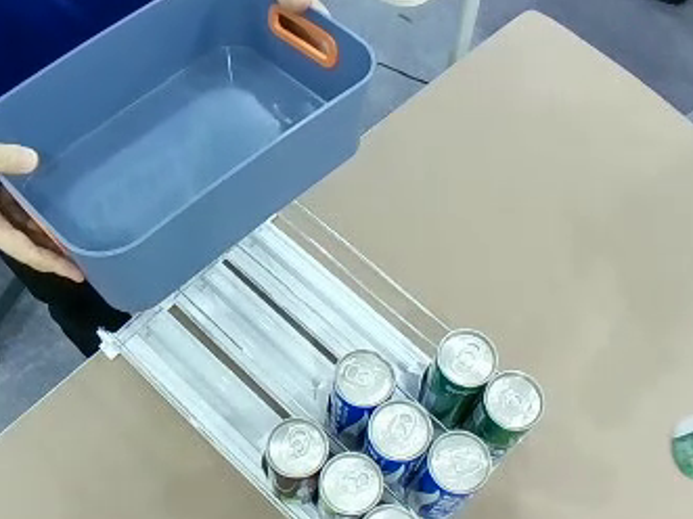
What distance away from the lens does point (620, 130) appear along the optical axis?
93.9 centimetres

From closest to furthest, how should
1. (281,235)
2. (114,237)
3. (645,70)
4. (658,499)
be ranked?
(114,237) < (658,499) < (281,235) < (645,70)

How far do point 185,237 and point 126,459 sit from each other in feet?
0.969

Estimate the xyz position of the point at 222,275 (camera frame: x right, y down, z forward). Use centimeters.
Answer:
(-13.2, 1.6, 80.1)

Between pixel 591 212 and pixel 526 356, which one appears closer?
pixel 526 356

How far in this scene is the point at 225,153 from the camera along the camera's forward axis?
63.7cm

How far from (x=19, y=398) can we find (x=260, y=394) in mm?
1132

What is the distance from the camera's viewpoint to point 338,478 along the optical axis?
0.584m

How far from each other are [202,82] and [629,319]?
0.518 m

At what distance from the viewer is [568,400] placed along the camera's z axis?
0.758 m

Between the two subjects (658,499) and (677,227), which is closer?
(658,499)

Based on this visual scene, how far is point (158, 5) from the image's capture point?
598 millimetres

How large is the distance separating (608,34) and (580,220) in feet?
5.694

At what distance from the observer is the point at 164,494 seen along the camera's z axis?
689 mm

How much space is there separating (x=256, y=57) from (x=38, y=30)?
209 millimetres

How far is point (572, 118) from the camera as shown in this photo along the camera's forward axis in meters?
0.942

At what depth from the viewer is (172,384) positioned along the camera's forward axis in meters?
0.739

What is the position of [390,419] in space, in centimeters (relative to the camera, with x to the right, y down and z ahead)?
(3.6, 12.7, 59.2)

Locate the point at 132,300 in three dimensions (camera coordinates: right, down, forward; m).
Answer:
(-0.157, 0.029, 0.541)

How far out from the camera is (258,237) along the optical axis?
0.825 m

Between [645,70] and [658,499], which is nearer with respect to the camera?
[658,499]

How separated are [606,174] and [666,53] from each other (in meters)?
1.710

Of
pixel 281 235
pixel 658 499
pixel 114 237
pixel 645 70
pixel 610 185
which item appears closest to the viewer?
pixel 114 237
